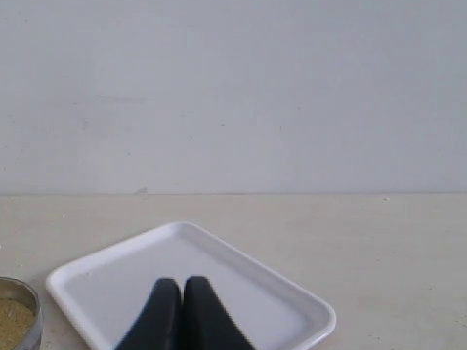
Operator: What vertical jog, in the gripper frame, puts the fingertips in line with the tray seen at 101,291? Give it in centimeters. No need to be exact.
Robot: 21 cm down
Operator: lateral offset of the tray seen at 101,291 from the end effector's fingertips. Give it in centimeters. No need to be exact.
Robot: 8 cm left
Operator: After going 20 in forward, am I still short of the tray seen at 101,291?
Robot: no
